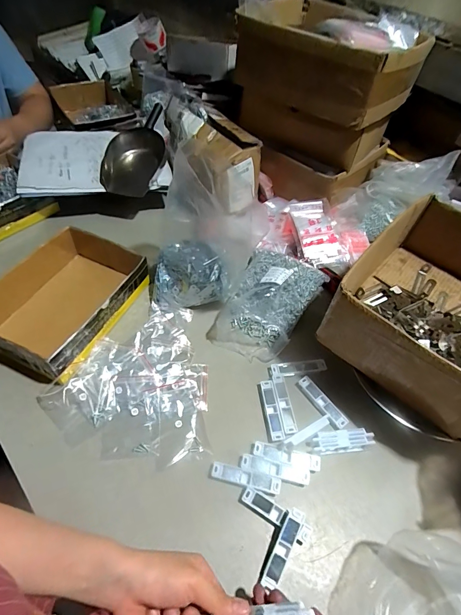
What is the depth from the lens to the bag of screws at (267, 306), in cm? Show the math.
Opposite edges: (295, 258), (235, 352)
Actual size across the view ≈ 20.4 cm
Size in pixels = √((295 − 235)² + (352 − 258)²) = 112 px
Focal length ≈ 350 px
Distance = focal length × actual size / size in pixels = 350 × 20.4 / 112 = 63.7 cm
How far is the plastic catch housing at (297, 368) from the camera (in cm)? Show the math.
Opposite edges: (267, 371), (326, 365)
Actual size across the view ≈ 10.0 cm
Size in pixels = √((326 − 267)² + (371 − 365)²) = 59 px
Distance = focal length × actual size / size in pixels = 350 × 10.0 / 59 = 59.3 cm
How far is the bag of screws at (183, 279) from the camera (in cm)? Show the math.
Opposite edges: (152, 282), (222, 282)
Actual size across the view ≈ 13.2 cm
Size in pixels = 222 − 152 = 70 px
Distance = focal length × actual size / size in pixels = 350 × 13.2 / 70 = 66.0 cm
